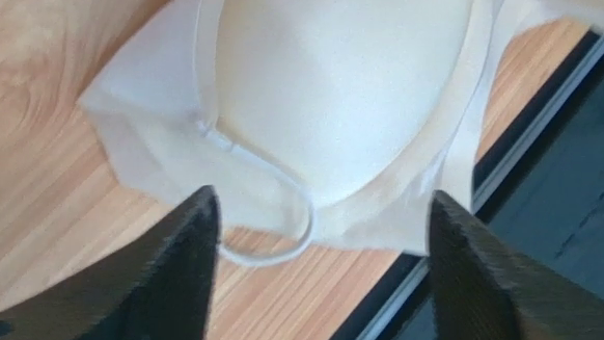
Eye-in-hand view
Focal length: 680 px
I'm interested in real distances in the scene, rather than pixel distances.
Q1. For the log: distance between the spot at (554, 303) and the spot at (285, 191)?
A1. 0.168 metres

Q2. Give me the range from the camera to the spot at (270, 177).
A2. 0.244 metres

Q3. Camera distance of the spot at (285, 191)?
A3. 0.251 metres

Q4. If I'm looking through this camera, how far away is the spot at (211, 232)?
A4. 0.135 metres

